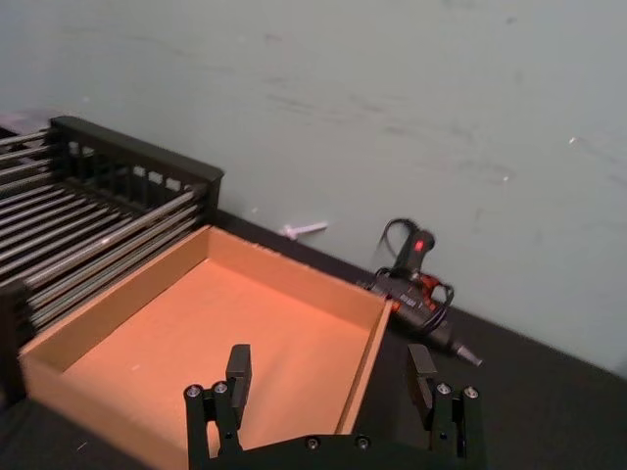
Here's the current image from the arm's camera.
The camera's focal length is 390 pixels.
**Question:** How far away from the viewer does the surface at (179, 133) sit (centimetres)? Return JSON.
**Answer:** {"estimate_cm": 51.0}

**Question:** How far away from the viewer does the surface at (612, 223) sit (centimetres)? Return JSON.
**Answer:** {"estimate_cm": 36.6}

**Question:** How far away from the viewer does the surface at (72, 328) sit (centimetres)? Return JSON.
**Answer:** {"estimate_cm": 26.0}

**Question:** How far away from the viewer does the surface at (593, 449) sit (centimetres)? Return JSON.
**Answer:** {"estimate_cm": 31.8}

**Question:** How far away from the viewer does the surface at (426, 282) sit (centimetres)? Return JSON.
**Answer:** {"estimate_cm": 38.6}

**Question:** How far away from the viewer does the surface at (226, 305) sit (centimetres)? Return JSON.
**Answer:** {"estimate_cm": 36.1}

